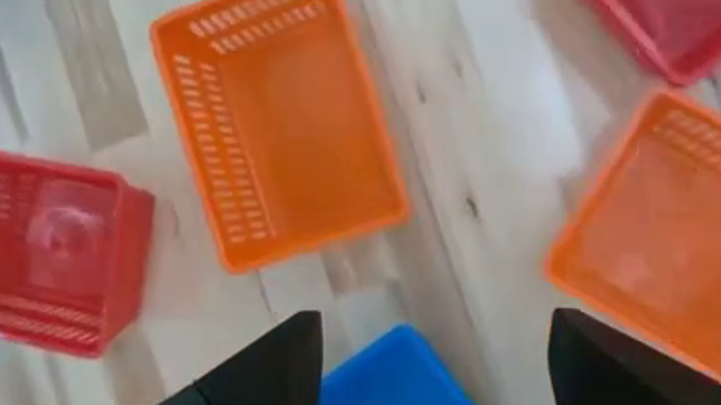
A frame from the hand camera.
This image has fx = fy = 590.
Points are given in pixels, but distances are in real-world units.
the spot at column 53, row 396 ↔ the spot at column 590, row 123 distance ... 0.460 meters.
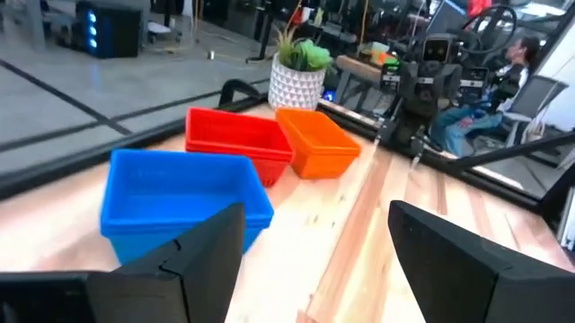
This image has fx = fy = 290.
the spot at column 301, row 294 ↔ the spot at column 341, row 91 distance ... 2.499 meters.
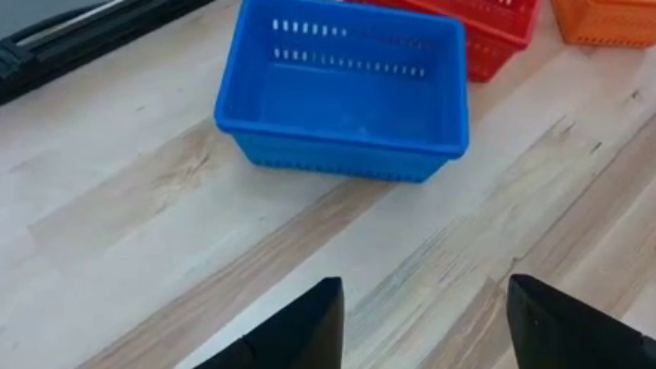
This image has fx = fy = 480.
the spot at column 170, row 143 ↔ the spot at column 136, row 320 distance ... 0.128 meters.
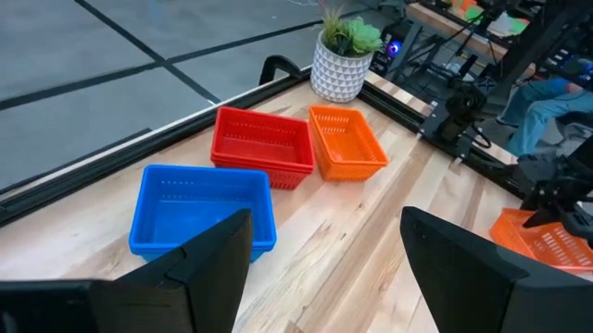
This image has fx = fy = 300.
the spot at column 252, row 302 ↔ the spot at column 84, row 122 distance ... 1.871 meters.
